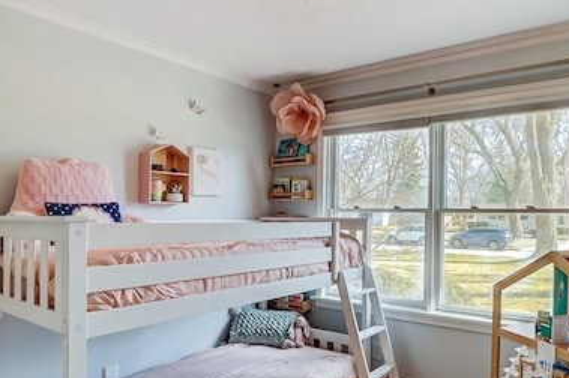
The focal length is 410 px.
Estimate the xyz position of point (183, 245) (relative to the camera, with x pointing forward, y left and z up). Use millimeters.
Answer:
(1967, 440, -261)

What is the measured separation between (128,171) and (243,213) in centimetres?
100

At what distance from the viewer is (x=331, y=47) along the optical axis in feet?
9.40

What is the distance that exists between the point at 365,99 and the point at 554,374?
2.28m

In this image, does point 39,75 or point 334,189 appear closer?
point 39,75

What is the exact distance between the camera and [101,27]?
2.78 metres

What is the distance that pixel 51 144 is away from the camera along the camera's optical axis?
2.60 m

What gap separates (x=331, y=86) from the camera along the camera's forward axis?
3511mm

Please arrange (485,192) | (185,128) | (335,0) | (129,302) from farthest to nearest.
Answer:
(185,128) > (485,192) > (335,0) > (129,302)

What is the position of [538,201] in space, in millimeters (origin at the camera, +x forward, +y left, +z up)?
(2407, -1612, -79)

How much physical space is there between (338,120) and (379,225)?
921mm

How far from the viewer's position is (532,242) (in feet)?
7.93

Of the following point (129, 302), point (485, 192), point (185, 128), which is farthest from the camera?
point (185, 128)

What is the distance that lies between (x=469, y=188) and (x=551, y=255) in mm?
1179

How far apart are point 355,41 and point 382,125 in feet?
2.30

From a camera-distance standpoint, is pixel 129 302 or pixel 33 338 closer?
pixel 129 302

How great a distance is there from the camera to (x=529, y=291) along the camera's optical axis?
7.87ft

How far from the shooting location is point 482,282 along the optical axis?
8.56 feet

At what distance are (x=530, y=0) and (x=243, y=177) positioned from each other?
2.42 meters

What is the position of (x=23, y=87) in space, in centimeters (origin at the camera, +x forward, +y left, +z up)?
(252, 138, 54)

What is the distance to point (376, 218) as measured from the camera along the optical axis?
3206 mm

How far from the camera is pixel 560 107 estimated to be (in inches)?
91.2

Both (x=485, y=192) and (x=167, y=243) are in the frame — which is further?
(x=485, y=192)
